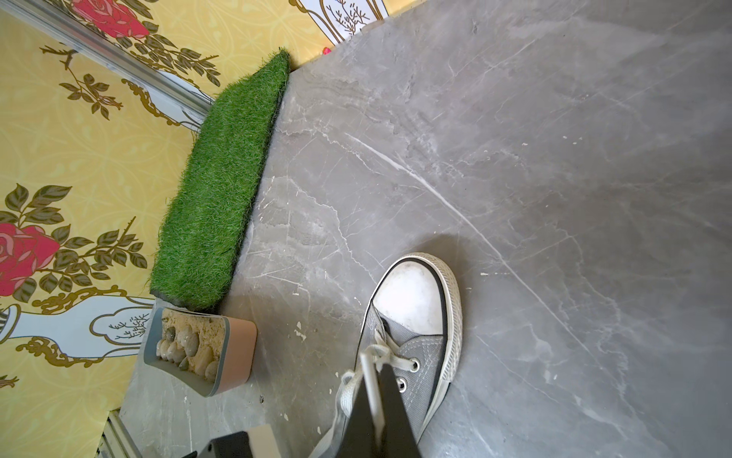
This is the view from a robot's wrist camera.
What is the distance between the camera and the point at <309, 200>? Approximately 0.382 m.
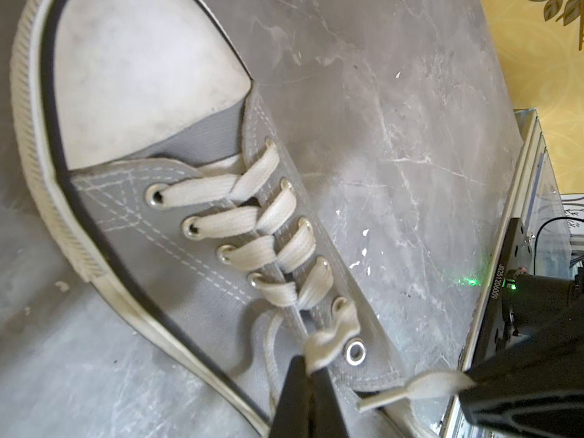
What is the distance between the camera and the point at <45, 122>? Approximately 0.094 m.
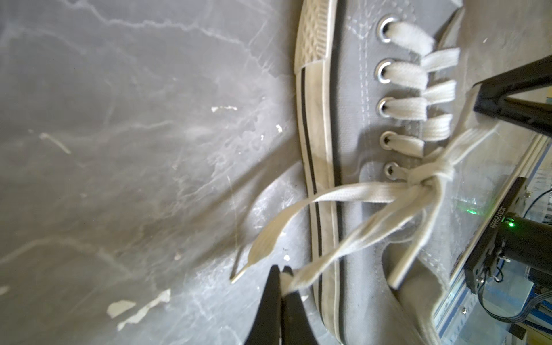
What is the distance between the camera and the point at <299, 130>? Approximately 0.110 m.
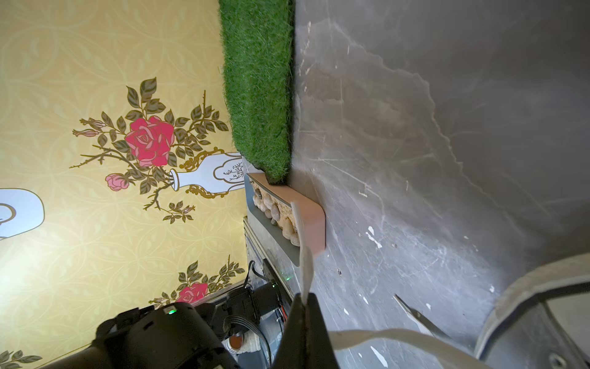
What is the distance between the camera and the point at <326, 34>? Approximately 0.245 m.
